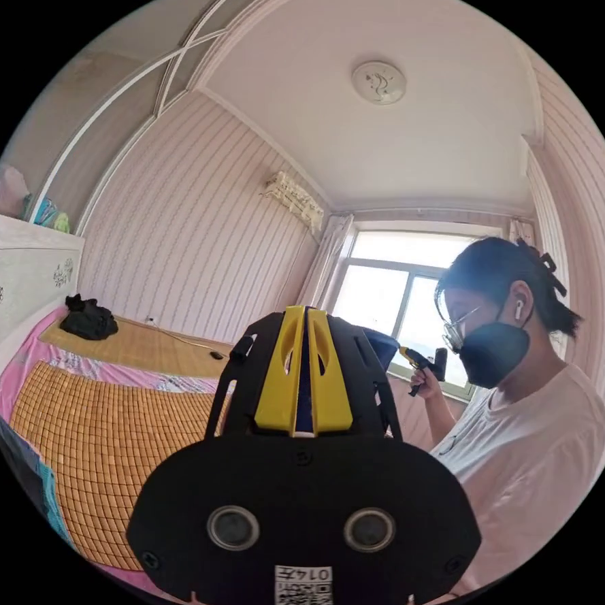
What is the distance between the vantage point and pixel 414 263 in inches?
76.94

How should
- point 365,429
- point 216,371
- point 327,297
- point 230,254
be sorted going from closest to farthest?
point 365,429 → point 216,371 → point 230,254 → point 327,297

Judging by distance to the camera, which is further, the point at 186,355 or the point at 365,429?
the point at 186,355

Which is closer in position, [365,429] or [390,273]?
[365,429]

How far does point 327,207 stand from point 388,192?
874 millimetres

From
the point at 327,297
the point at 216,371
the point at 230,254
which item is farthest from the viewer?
the point at 327,297

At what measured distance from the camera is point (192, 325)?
1630 millimetres

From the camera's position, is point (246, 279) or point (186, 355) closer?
point (186, 355)

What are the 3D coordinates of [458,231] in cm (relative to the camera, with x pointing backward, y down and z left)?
(-165.3, -83.0, -177.3)

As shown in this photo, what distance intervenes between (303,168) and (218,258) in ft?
4.996

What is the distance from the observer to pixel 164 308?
142.6cm

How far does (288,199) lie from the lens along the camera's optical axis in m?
1.920

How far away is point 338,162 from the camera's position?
1.791m

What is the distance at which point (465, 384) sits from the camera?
1199 millimetres

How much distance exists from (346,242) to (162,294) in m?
2.184

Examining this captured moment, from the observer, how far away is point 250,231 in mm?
1842

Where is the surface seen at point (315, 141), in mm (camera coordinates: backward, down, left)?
(-1583, -1689, -120)

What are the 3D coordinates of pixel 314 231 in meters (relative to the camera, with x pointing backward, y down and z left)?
(-2.379, -0.925, -0.155)

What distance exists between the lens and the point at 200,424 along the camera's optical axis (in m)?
0.608

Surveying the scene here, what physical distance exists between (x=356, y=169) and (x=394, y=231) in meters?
0.942

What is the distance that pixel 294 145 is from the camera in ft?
5.611

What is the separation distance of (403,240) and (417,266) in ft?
1.478

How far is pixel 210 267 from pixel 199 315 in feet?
1.506
